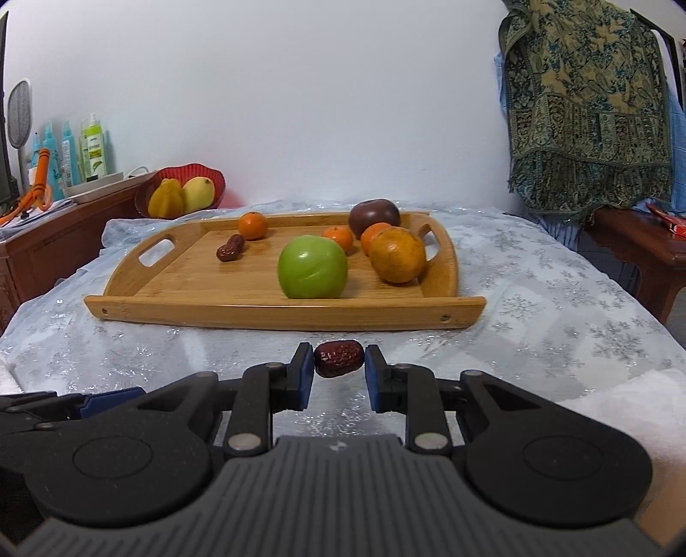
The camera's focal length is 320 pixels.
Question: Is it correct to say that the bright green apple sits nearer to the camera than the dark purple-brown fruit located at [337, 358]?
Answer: no

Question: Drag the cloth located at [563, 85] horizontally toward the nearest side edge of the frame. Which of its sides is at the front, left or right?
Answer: right

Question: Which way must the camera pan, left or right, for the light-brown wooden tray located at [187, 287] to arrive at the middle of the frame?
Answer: left

